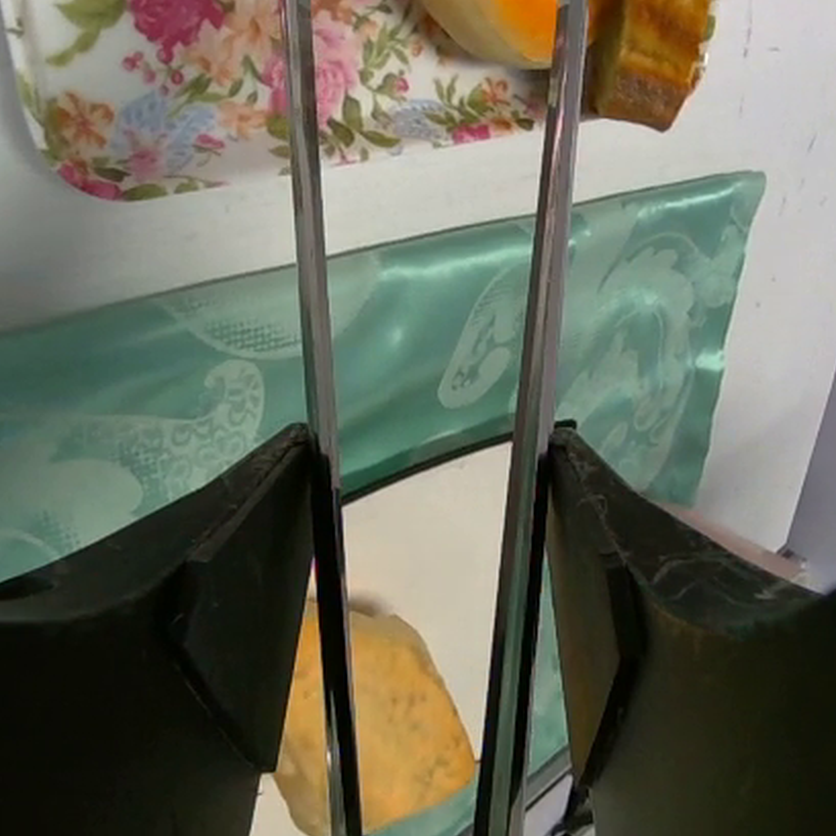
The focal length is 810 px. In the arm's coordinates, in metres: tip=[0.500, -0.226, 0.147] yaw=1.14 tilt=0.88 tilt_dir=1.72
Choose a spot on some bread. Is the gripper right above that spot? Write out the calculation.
Bread: at (648, 45)
Spot straight below the gripper: (130, 278)
Offset right in the picture ≈ 0.148 m
Offset up in the picture ≈ 0.058 m
Picture right, in the arm's axes = (cos(yaw), sin(yaw)) = (cos(1.14), sin(1.14)) = (0.418, 0.909)
Picture up, in the arm's axes = (-sin(yaw), cos(yaw)) = (-0.909, 0.418)
Move = offset right · picture right + offset up · picture up = 0.148 · (0.418, 0.909) + 0.058 · (-0.909, 0.418) = (0.009, 0.159) m
New position = tip + move = (0.500, -0.226) + (0.009, 0.159) = (0.509, -0.067) m
Length of the move = √(0.009² + 0.159²) = 0.159 m
Lined up (within 0.02 m)? 0.159 ≥ 0.02, so no
